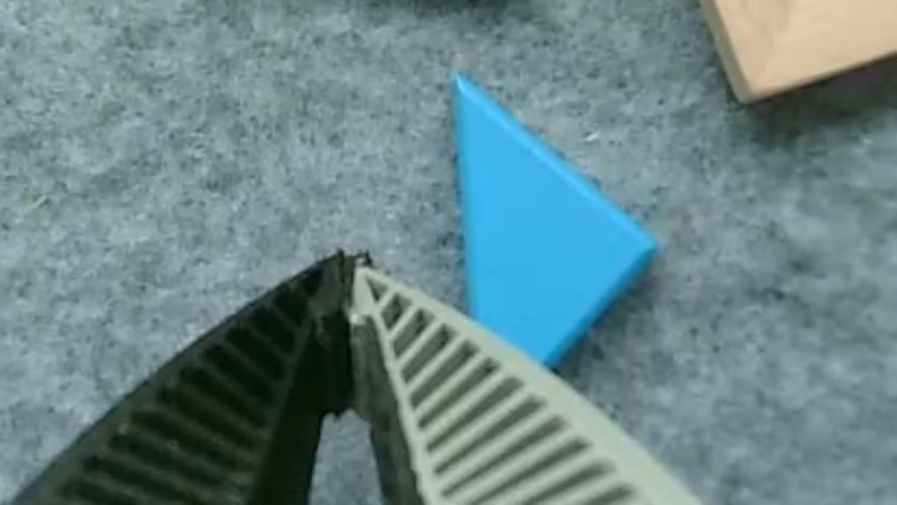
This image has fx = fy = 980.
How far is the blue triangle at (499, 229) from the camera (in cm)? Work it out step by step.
True size: about 1.9 cm
Endpoints: (466, 268), (561, 158)
Size in pixels = sqrt((561 - 466)^2 + (268 - 158)^2) = 145 px
Distance from the camera = focal length * true size / size in pixels = 980 * 1.9 / 145 = 12.8 cm
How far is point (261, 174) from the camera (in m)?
0.143
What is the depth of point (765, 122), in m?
0.131
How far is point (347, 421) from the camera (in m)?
0.139
